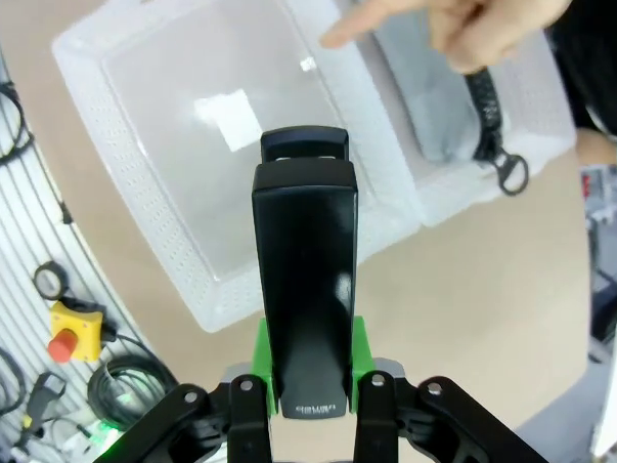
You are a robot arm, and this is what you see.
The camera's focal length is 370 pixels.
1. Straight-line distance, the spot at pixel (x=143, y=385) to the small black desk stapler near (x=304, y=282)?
21.7 in
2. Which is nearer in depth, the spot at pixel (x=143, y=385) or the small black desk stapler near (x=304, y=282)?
The small black desk stapler near (x=304, y=282)
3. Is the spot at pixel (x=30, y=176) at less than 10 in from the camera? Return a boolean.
False
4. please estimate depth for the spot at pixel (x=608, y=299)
47.3 in
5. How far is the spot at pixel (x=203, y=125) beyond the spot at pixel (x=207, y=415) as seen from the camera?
9.4 in
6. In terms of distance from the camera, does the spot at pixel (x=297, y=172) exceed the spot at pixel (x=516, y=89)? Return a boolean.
False
